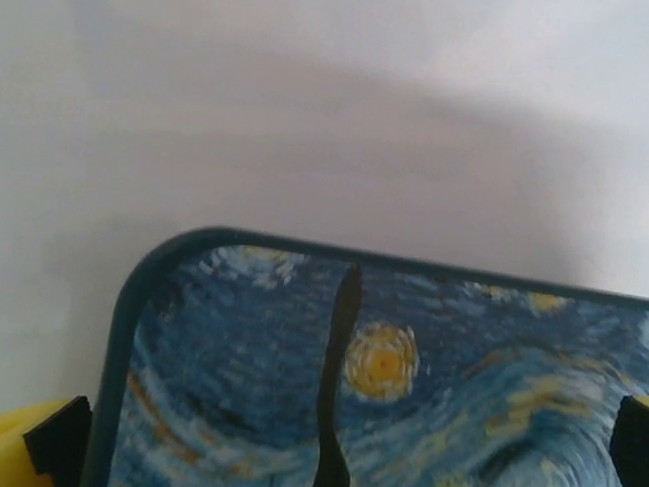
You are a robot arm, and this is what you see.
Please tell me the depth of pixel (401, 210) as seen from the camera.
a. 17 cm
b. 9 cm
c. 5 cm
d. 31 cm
a.
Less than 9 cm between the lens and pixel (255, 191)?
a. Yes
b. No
b.
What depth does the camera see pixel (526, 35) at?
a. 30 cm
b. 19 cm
b.
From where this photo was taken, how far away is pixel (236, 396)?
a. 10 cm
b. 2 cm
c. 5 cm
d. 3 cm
a.
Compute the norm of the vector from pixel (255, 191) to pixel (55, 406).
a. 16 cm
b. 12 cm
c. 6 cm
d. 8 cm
d.
